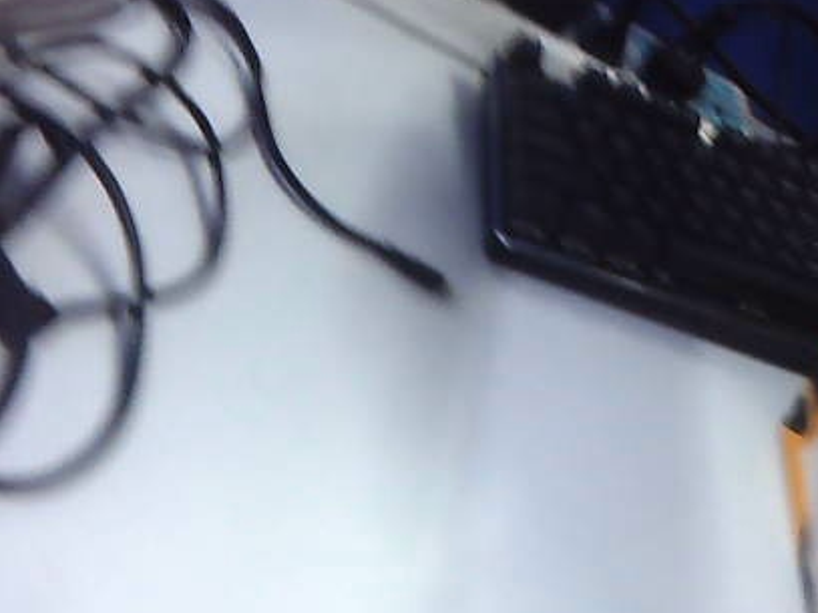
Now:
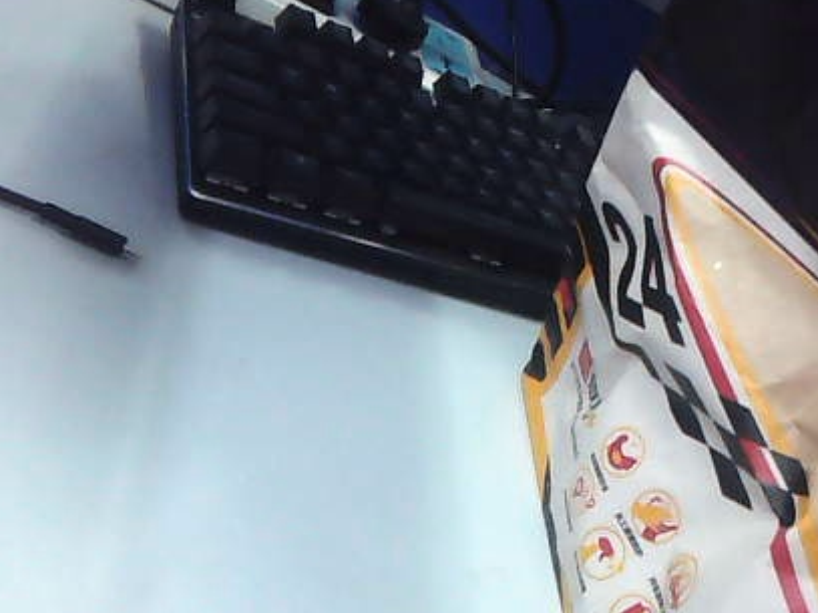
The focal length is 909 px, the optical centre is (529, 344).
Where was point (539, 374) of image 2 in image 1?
[799, 427]
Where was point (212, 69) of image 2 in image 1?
[520, 125]
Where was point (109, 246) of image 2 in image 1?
[430, 282]
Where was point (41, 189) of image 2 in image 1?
[377, 228]
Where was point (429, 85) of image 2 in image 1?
[705, 136]
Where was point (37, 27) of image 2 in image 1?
[375, 82]
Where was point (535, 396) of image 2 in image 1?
[793, 449]
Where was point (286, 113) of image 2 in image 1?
[581, 165]
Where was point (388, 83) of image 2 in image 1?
[671, 136]
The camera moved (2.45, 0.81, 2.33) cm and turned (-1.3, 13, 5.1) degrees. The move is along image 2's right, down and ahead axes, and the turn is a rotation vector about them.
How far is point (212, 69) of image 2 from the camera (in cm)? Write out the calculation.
Match in image 1: (520, 125)
Lens distortion: small
Corrected for the turn = (520, 125) rotated by (1.3, -13, -5.1) degrees = (288, 107)
Shift in x = 288 - 212 = 76 px
Pixels from centre = 288 - 529 = -241 px
Depth = (focal length * move right - pixels from centre * move ahead) / shift = (909 * 2.45 - (-241) * 2.33) / 76 = (2227.05 - (-561.53)) / 76 = 2788.58 / 76 = 36.7 cm
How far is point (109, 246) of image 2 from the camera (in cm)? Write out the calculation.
Match in image 1: (430, 282)
Lens distortion: small
Corrected for the turn = (430, 282) rotated by (1.3, -13, -5.1) degrees = (206, 276)
Shift in x = 206 - 109 = 97 px
Pixels from centre = 206 - 529 = -323 px
Depth = (focal length * move right - pixels from centre * move ahead) / shift = (909 * 2.45 - (-323) * 2.33) / 97 = (2227.05 - (-752.59)) / 97 = 2979.64 / 97 = 30.7 cm
